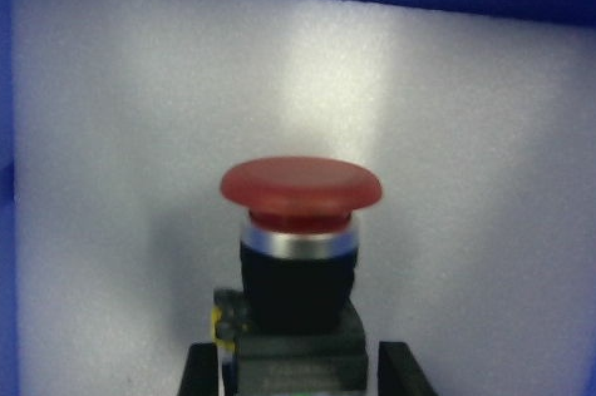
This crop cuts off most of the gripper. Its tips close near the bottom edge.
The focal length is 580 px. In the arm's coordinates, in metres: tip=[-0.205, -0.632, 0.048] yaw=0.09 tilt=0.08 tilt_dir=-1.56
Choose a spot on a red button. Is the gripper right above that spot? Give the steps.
Red button: at (300, 196)
Spot straight below the gripper: (297, 377)
Error right in the image ≈ 0.001 m
Error up in the image ≈ 0.056 m
Image right, in the arm's axes = (cos(yaw), sin(yaw)) = (cos(0.09), sin(0.09)) = (0.996, 0.090)
Image up, in the arm's axes = (-sin(yaw), cos(yaw)) = (-0.090, 0.996)
Move = error right × image right + error up × image up = 0.001 × (0.996, 0.090) + 0.056 × (-0.090, 0.996) = (-0.004, 0.056) m
New position = tip + move = (-0.205, -0.632) + (-0.004, 0.056) = (-0.209, -0.576) m
Distance to move = √((-0.004)² + 0.056²) = 0.056 m
Lined up (within 0.02 m)? 0.056 ≥ 0.02, so no
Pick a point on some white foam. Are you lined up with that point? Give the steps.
White foam: at (501, 129)
Spot straight below the gripper: (297, 377)
Error right in the image ≈ 0.058 m
Error up in the image ≈ 0.065 m
Image right, in the arm's axes = (cos(yaw), sin(yaw)) = (cos(0.09), sin(0.09)) = (0.996, 0.090)
Image up, in the arm's axes = (-sin(yaw), cos(yaw)) = (-0.090, 0.996)
Move = error right × image right + error up × image up = 0.058 × (0.996, 0.090) + 0.065 × (-0.090, 0.996) = (0.052, 0.070) m
New position = tip + move = (-0.205, -0.632) + (0.052, 0.070) = (-0.153, -0.562) m
Distance to move = √(0.052² + 0.070²) = 0.087 m
Lined up (within 0.02 m)? 0.087 ≥ 0.02, so no
